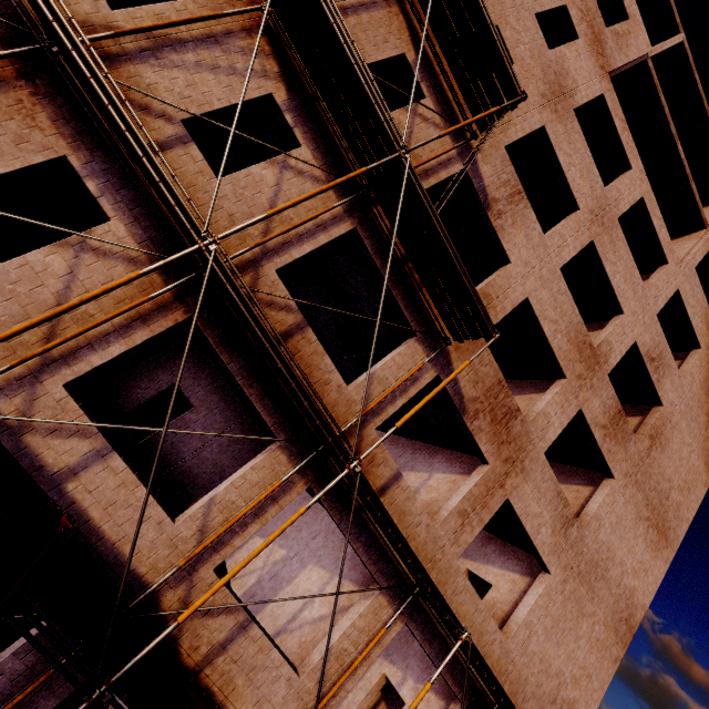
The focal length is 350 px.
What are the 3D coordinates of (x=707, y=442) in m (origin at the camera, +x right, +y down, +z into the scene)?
(14.48, 3.61, 14.55)

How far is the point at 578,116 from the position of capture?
552 inches

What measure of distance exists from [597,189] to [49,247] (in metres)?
15.3

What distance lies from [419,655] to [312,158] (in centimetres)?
1371

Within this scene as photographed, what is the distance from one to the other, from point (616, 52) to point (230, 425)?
20441mm

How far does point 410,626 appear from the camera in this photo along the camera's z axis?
7.99m

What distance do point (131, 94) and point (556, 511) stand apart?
45.9ft

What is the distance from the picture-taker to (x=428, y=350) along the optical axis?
8656mm

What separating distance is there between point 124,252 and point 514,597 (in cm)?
1320

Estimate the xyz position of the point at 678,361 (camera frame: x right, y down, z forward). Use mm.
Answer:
(14147, 314, 15477)

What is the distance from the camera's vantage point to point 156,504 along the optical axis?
5996 millimetres

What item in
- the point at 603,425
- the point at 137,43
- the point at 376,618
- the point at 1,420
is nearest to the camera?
the point at 1,420

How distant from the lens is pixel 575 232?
11.5m

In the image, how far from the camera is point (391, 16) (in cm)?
878

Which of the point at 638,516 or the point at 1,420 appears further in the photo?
the point at 638,516

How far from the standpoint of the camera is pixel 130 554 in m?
4.31

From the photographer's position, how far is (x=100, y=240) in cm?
572

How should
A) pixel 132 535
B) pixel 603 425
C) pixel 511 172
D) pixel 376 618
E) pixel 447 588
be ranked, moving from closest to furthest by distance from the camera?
pixel 132 535 → pixel 376 618 → pixel 447 588 → pixel 511 172 → pixel 603 425

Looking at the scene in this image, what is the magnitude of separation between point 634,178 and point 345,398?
46.7 ft

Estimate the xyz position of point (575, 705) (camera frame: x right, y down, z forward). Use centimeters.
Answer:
(635, 1008, 1019)

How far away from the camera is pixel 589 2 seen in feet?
41.7

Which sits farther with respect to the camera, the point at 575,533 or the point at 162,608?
the point at 575,533

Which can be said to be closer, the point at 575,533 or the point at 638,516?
the point at 575,533
